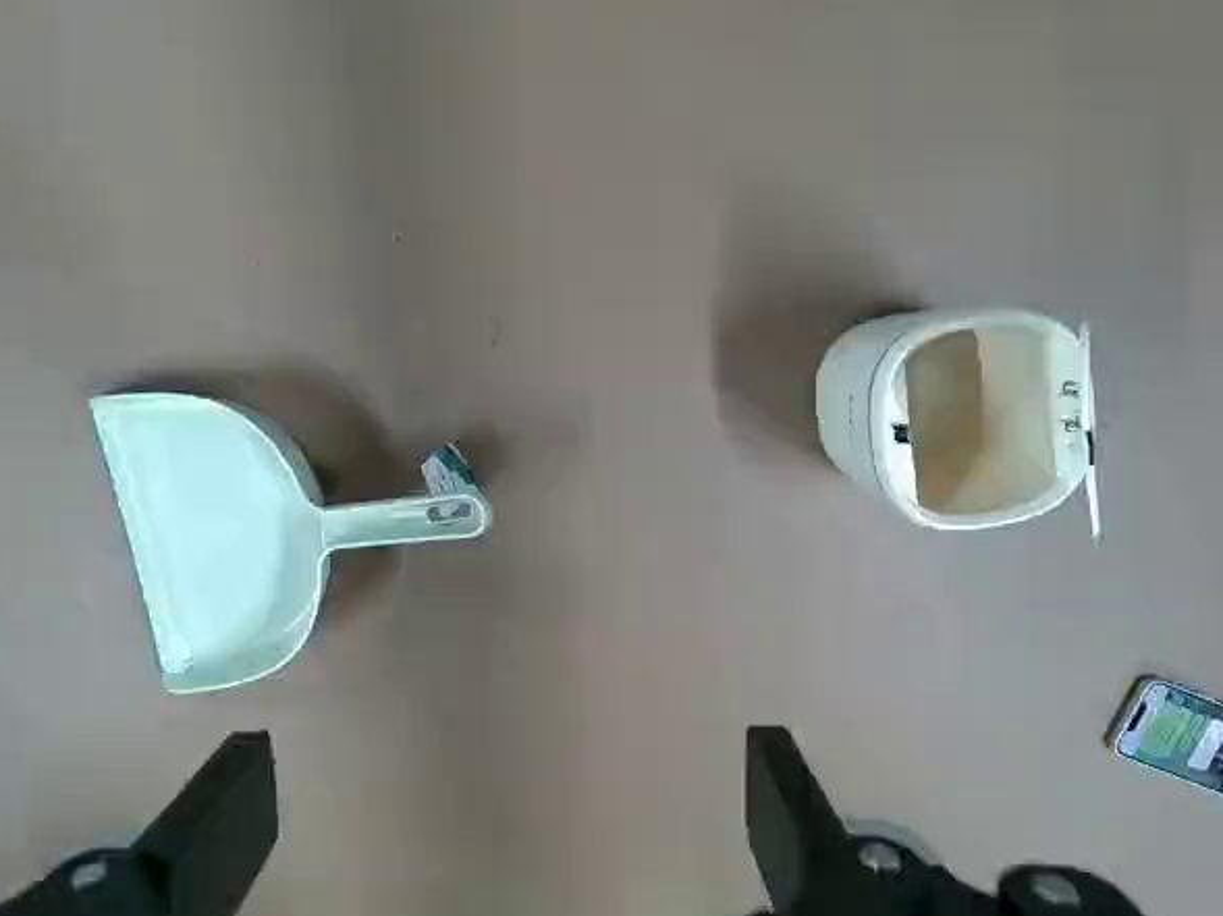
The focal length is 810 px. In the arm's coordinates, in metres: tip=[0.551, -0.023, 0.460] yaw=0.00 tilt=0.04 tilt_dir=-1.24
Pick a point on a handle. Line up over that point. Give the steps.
Handle: pixel (449, 516)
Spot straight below the gripper: (544, 433)
Gap right in the picture ≈ -0.063 m
Gap up in the picture ≈ -0.045 m
Picture right, in the arm's axes = (cos(yaw), sin(yaw)) = (cos(0.00), sin(0.00)) = (1.000, 0.000)
Picture up, in the arm's axes = (-sin(yaw), cos(yaw)) = (0.000, 1.000)
Move = gap right × picture right + gap up × picture up = -0.063 × (1.000, 0.000) + (-0.045) × (0.000, 1.000) = (-0.063, -0.045) m
New position = tip + move = (0.551, -0.023) + (-0.063, -0.045) = (0.488, -0.068) m
Distance to move = √((-0.063)² + (-0.045)²) = 0.077 m
Lined up already (within 0.02 m)? 0.077 ≥ 0.02, so no
